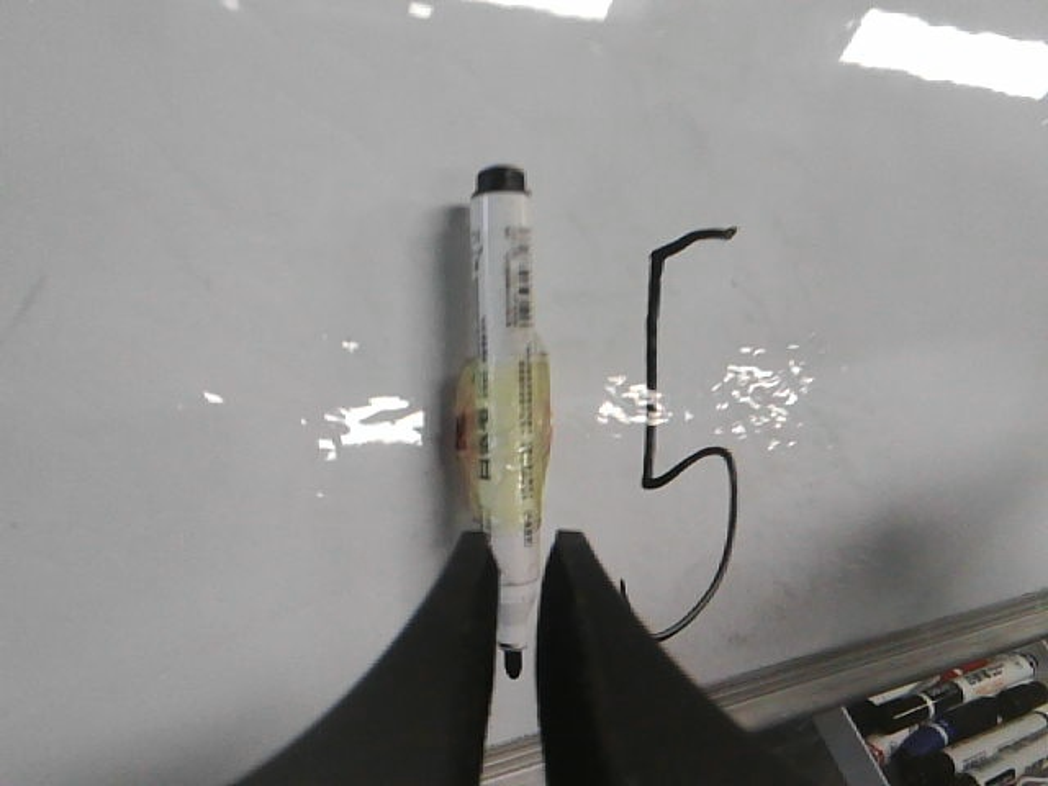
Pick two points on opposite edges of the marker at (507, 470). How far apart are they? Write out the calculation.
Physical size ≈ 14.0 cm
Endpoints: (507, 167), (507, 673)
Apparent size = 673 - 167 = 506 px
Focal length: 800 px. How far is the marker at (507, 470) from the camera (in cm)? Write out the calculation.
Distance = focal length · physical size / apparent size = 800 · 14.0 / 506 = 22.1 cm
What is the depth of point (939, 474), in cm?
31.2
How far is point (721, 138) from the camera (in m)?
0.25
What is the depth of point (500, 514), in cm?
20.4
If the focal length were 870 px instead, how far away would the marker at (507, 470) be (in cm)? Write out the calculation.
Distance = focal length · physical size / apparent size = 870 · 14.0 / 506 = 24.1 cm
